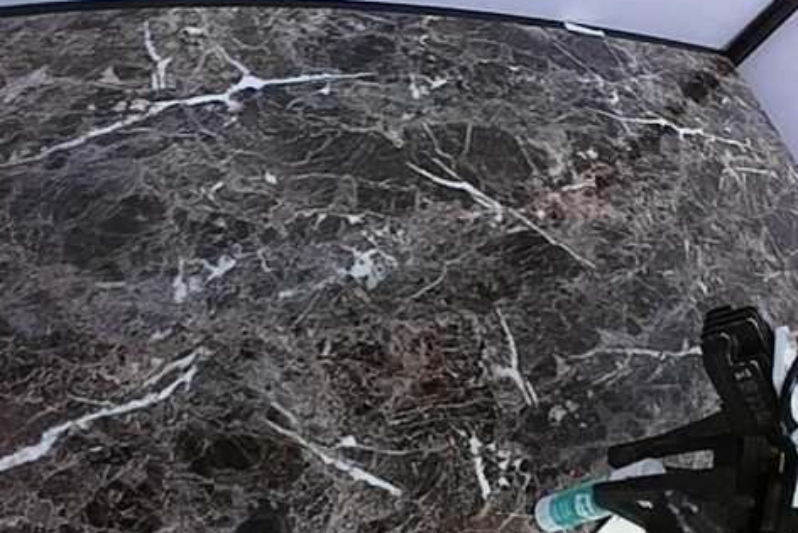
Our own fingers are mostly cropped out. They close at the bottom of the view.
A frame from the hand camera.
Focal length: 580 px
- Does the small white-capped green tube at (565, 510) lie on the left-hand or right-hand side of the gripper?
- The small white-capped green tube at (565, 510) lies to the gripper's right.
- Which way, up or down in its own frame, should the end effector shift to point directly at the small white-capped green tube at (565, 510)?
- To aim directly at the small white-capped green tube at (565, 510), the end effector must shift, in its own frame, down.
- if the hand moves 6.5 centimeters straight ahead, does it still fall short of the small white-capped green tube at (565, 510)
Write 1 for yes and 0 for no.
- 1
